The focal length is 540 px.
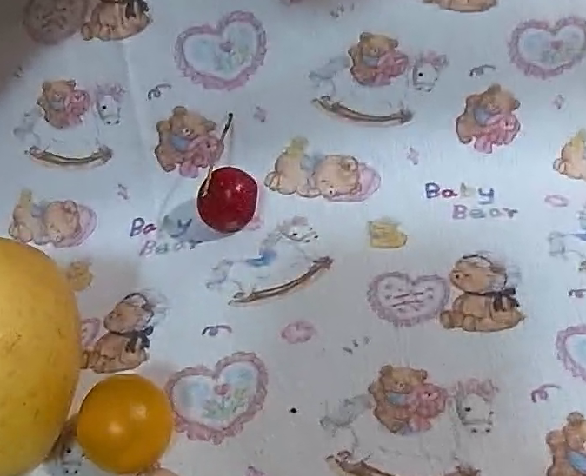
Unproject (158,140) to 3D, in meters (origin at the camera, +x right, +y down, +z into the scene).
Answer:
(-0.059, -0.044, 0.227)

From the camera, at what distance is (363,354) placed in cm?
16.7

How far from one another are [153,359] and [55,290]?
0.050m

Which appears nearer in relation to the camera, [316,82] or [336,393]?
[336,393]

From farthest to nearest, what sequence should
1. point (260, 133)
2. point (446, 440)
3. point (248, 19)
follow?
point (260, 133) → point (248, 19) → point (446, 440)

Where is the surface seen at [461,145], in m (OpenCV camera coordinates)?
(0.073, -0.044, 0.231)

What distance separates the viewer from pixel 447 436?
14.0 cm

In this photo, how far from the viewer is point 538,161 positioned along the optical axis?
22.8cm

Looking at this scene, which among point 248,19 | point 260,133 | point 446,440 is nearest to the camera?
point 446,440

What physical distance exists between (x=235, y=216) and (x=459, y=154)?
0.102m

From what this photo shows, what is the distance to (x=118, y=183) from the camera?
0.237 m

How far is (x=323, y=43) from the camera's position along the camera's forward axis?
0.202 m

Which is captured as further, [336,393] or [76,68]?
[76,68]

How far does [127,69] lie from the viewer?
207 millimetres

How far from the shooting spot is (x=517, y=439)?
135mm

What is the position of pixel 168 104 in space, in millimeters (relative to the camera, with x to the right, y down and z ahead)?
(-54, -57, 217)

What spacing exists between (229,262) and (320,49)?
9.0 cm

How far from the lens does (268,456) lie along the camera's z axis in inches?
5.73

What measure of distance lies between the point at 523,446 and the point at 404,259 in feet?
0.279

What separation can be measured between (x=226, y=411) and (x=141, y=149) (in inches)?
4.94

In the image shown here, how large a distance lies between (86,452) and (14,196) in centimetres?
14.7

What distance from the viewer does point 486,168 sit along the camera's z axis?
0.229 metres

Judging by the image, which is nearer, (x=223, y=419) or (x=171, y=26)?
(x=223, y=419)
